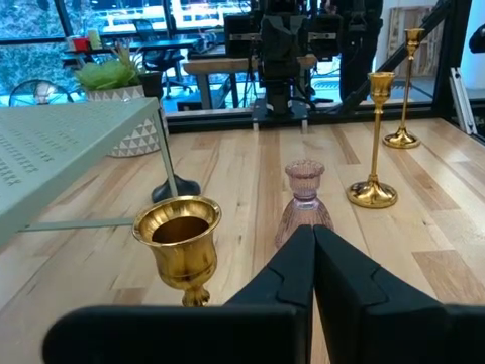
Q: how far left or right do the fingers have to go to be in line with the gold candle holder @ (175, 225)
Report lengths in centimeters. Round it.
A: left: 5 centimeters
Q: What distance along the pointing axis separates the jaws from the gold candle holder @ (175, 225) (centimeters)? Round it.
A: 2 centimeters
